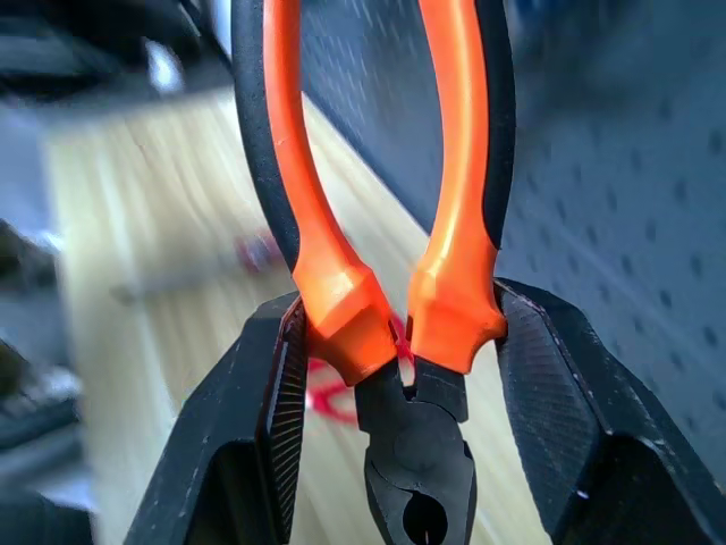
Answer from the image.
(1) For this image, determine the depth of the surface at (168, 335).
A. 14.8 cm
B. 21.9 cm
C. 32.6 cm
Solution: C. 32.6 cm
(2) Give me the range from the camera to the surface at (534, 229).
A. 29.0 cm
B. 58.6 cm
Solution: A. 29.0 cm
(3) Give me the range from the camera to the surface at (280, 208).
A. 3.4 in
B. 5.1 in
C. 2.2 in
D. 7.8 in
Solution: A. 3.4 in
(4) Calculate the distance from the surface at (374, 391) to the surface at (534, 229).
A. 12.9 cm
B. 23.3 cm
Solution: B. 23.3 cm
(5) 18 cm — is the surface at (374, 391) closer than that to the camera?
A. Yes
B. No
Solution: A. Yes
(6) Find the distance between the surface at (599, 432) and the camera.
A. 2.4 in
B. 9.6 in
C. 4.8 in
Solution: A. 2.4 in
